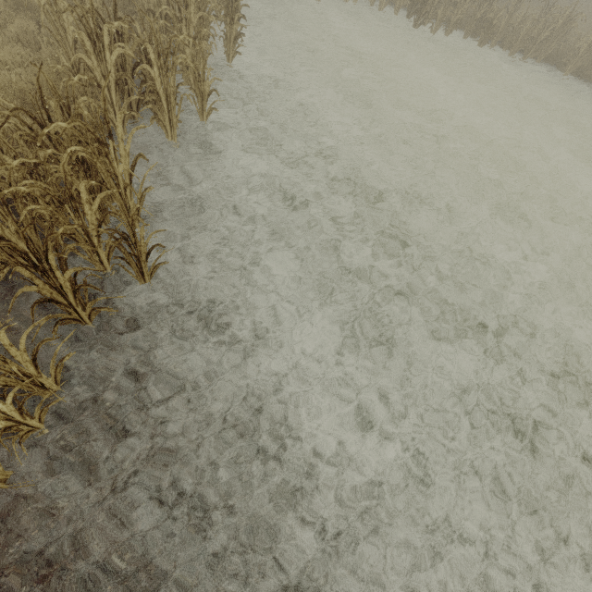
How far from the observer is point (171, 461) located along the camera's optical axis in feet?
10.4

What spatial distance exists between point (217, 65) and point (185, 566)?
10046 millimetres

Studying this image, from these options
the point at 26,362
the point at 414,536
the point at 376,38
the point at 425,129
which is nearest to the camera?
the point at 26,362

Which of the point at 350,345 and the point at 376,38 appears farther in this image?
the point at 376,38

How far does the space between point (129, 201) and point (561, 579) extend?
704 cm

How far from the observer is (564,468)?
409 centimetres

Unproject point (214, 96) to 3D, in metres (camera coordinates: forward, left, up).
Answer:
(7.01, 1.94, 4.72)

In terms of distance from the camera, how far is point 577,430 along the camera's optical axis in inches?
175

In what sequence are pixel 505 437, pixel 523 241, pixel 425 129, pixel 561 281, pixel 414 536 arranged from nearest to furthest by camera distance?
pixel 414 536
pixel 505 437
pixel 561 281
pixel 523 241
pixel 425 129

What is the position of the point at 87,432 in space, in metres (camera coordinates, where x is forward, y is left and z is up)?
(3.13, 2.20, -1.44)

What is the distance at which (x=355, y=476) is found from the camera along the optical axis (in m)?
3.48

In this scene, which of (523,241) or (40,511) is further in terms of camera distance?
(523,241)

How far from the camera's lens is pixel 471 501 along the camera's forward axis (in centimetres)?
361

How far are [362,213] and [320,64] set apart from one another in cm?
660

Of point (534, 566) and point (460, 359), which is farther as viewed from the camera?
point (460, 359)

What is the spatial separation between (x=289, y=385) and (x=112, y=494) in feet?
6.94

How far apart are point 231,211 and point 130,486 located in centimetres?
412

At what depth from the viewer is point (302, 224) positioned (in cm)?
547

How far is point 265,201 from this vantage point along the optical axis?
219 inches

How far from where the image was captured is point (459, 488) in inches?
144

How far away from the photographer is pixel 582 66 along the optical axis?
1291cm

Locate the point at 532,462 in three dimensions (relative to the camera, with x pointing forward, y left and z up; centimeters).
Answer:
(404, -322, -228)

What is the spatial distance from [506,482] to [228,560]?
351cm
